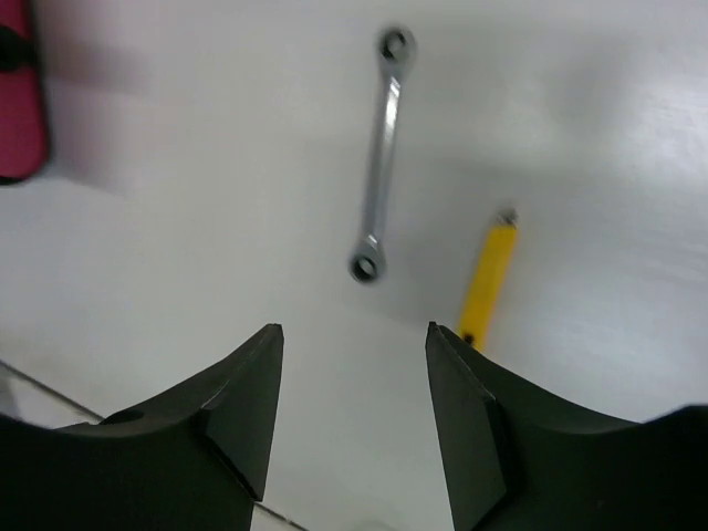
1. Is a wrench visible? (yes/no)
Yes.
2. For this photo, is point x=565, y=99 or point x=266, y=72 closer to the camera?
Pretty sure it's point x=565, y=99.
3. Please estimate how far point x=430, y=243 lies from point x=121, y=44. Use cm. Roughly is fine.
Roughly 26 centimetres.
